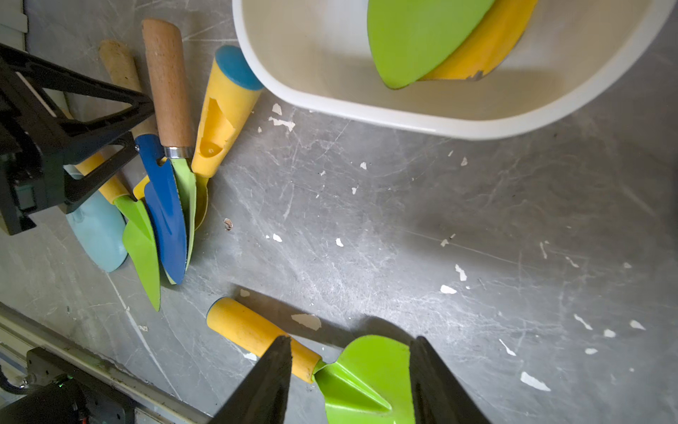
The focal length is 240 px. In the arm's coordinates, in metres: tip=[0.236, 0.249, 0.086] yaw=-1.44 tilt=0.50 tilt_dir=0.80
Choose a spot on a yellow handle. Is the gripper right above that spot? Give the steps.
Yellow handle: pixel (234, 321)
Going straight down, the gripper lands at: (380, 279)
Gap right in the image ≈ -0.110 m
Gap up in the image ≈ -0.036 m
Image right, in the arm's axes = (cos(yaw), sin(yaw)) = (cos(-1.44), sin(-1.44)) = (0.130, -0.991)
Image up, in the arm's axes = (-sin(yaw), cos(yaw)) = (0.991, 0.130)
Move = gap right × image right + gap up × image up = -0.110 × (0.130, -0.991) + (-0.036) × (0.991, 0.130) = (-0.050, 0.104) m
Goal = tip + move = (0.236, 0.249) + (-0.050, 0.104) = (0.186, 0.353) m
Length of the move = √((-0.050)² + 0.104²) = 0.115 m
Lined up (within 0.02 m)? 0.115 ≥ 0.02, so no
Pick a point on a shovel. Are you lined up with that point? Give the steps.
Shovel: pixel (363, 384)
Going straight down, the gripper lands at: (380, 279)
Gap right in the image ≈ -0.006 m
Gap up in the image ≈ -0.059 m
Image right, in the arm's axes = (cos(yaw), sin(yaw)) = (cos(-1.44), sin(-1.44)) = (0.130, -0.991)
Image up, in the arm's axes = (-sin(yaw), cos(yaw)) = (0.991, 0.130)
Move = gap right × image right + gap up × image up = -0.006 × (0.130, -0.991) + (-0.059) × (0.991, 0.130) = (-0.059, -0.002) m
Goal = tip + move = (0.236, 0.249) + (-0.059, -0.002) = (0.177, 0.247) m
Length of the move = √((-0.059)² + (-0.002)²) = 0.059 m
Lined up (within 0.02 m)? 0.059 ≥ 0.02, so no
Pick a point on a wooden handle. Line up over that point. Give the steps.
Wooden handle: pixel (163, 46)
Going straight down, the gripper lands at: (380, 279)
Gap right in the image ≈ -0.149 m
Gap up in the image ≈ 0.154 m
Image right, in the arm's axes = (cos(yaw), sin(yaw)) = (cos(-1.44), sin(-1.44)) = (0.130, -0.991)
Image up, in the arm's axes = (-sin(yaw), cos(yaw)) = (0.991, 0.130)
Move = gap right × image right + gap up × image up = -0.149 × (0.130, -0.991) + 0.154 × (0.991, 0.130) = (0.133, 0.168) m
Goal = tip + move = (0.236, 0.249) + (0.133, 0.168) = (0.369, 0.417) m
Length of the move = √(0.133² + 0.168²) = 0.214 m
Lined up before moving (within 0.02 m)? 0.214 ≥ 0.02, so no
